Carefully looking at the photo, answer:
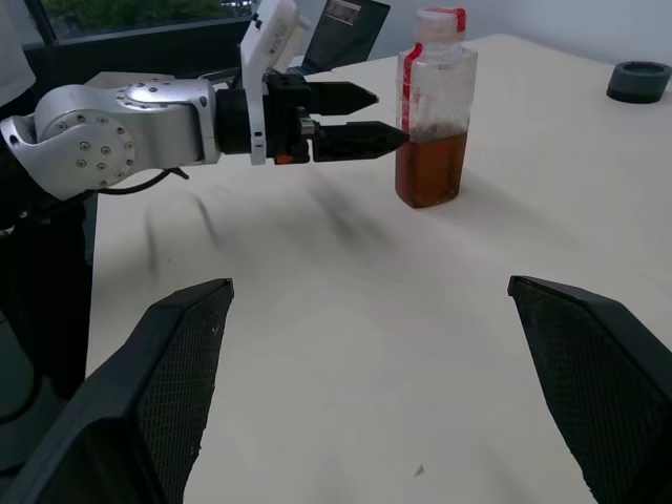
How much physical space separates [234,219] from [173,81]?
0.140 meters

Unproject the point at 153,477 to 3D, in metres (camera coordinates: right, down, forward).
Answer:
(-0.026, 0.033, 0.060)

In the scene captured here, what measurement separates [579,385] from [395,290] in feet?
0.789

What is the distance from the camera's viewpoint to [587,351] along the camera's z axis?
73 mm

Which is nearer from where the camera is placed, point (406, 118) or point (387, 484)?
point (387, 484)

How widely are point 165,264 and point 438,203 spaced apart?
0.839ft

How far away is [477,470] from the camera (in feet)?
0.695

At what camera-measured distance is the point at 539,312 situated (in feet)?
0.298

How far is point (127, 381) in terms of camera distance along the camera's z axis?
0.059 meters

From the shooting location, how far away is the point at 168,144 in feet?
0.960

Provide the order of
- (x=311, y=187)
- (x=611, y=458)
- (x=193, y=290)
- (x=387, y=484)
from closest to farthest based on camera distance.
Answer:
(x=611, y=458), (x=193, y=290), (x=387, y=484), (x=311, y=187)

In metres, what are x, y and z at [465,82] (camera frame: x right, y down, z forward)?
(0.107, -0.135, 0.326)

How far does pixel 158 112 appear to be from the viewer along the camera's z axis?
0.277 meters

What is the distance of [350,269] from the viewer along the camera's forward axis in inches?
13.28

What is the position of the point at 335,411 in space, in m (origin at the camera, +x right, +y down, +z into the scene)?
(0.003, 0.093, 0.243)

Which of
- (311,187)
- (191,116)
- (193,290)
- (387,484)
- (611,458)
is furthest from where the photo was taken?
(311,187)

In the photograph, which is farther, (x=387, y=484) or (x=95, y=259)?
(x=95, y=259)

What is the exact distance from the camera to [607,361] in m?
0.068

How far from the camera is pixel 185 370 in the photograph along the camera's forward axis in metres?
0.071

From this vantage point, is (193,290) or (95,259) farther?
(95,259)

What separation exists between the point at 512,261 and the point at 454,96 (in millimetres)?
140

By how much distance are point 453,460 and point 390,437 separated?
3.5 cm

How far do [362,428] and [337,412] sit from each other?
0.018m
